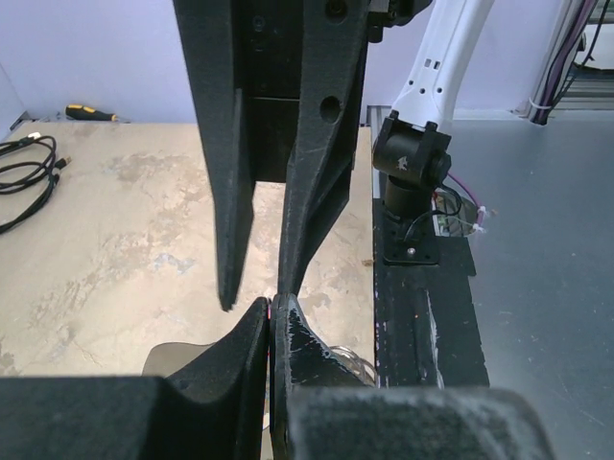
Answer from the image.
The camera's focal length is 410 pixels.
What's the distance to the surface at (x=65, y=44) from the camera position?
Around 77 cm.
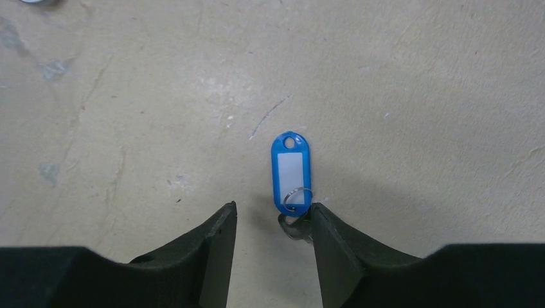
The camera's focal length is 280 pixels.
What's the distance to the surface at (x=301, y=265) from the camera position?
Around 17 cm.
